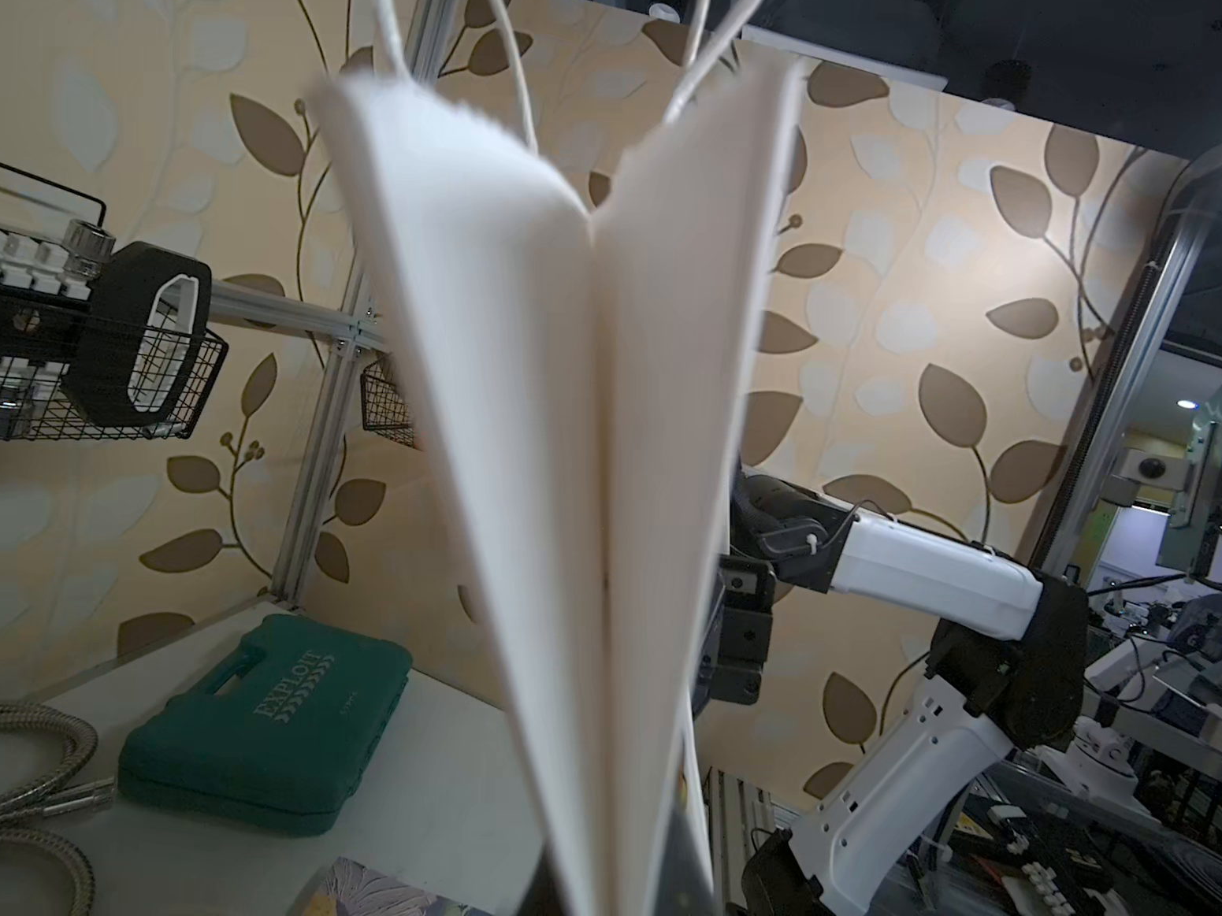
The green tool case at (257, 753) measures 7.6 in across.
The z-distance from the camera to the green tool case at (257, 753) is 19.1 in.
Measured in 3D, the distance from the coiled metal hose at (36, 799) to the green tool case at (257, 753) is 5.7 in.
